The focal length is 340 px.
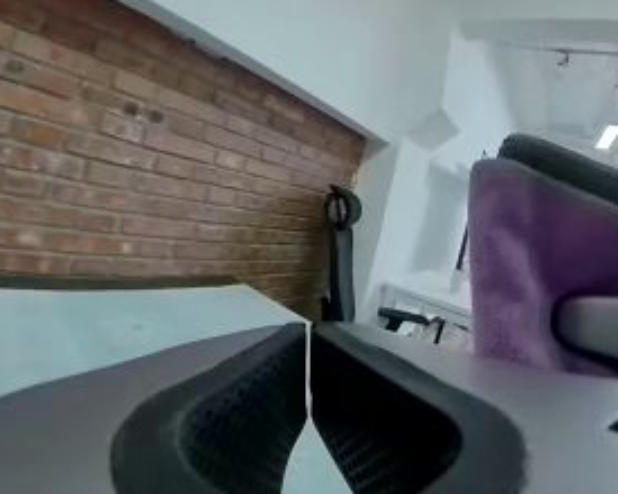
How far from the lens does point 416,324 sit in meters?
1.621

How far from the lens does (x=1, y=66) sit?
473mm

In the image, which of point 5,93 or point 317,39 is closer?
point 5,93

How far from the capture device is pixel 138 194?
0.826 meters

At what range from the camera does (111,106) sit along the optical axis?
691 mm

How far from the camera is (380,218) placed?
153.7 cm

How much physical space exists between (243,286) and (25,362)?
696mm

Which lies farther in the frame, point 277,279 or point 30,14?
point 277,279

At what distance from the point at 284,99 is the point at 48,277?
911mm

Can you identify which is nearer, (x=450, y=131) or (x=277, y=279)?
(x=277, y=279)

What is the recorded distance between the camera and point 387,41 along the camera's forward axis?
125.2cm

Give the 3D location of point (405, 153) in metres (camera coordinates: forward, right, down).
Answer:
(1.549, 0.471, -0.437)

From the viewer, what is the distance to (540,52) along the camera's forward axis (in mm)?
2592

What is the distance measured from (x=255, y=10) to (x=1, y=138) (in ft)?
2.260

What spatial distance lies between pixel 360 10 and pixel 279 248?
3.234 ft

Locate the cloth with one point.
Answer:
(551, 259)

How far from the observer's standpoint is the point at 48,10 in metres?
0.489

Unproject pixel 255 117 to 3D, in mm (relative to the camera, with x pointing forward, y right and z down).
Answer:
(1043, -180, -420)
